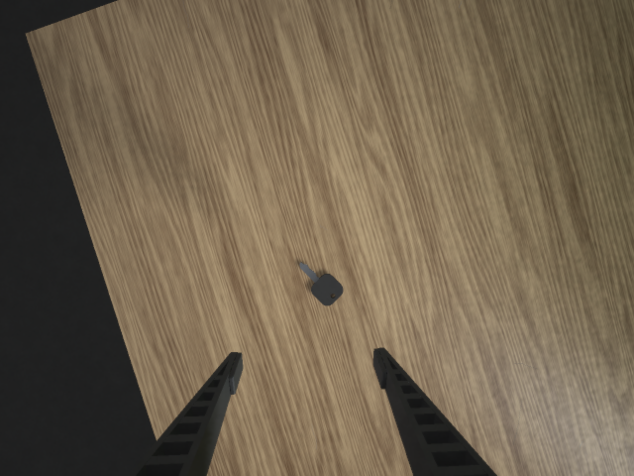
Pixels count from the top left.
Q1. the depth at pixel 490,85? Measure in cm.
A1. ~20.4 cm

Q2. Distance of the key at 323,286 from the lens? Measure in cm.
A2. ~21.3 cm

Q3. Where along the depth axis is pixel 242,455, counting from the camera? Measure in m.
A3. ~0.224 m

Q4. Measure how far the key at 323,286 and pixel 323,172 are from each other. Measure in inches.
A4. ~3.7 in

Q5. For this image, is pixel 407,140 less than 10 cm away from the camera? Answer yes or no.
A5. no

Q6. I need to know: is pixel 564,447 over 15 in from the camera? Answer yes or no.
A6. no

